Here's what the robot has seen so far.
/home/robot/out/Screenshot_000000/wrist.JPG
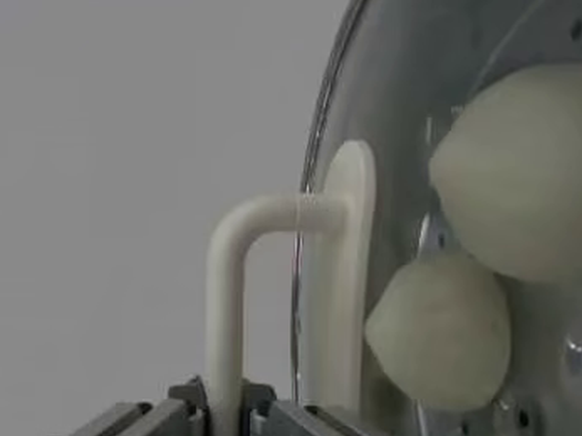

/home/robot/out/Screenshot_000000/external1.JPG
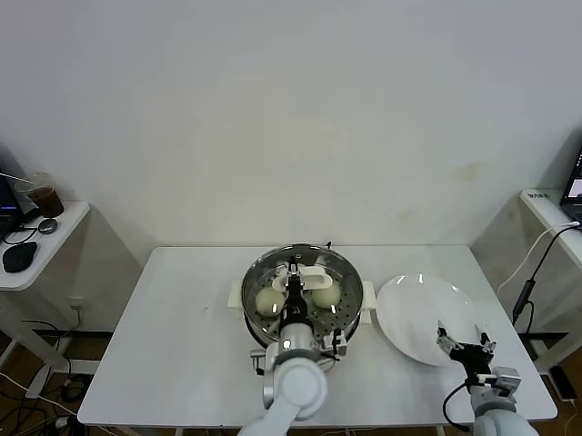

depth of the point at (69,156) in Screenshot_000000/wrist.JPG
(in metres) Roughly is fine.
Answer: Close to 0.48 m.
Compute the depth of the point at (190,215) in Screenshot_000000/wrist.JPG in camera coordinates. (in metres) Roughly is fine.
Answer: Looks like 0.51 m.
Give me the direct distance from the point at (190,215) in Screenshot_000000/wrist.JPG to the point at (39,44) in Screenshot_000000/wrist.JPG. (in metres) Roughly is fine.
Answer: Around 0.20 m, point to point.
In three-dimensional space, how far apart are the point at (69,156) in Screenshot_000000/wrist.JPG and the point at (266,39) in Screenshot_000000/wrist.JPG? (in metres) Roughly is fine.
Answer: Close to 0.20 m.
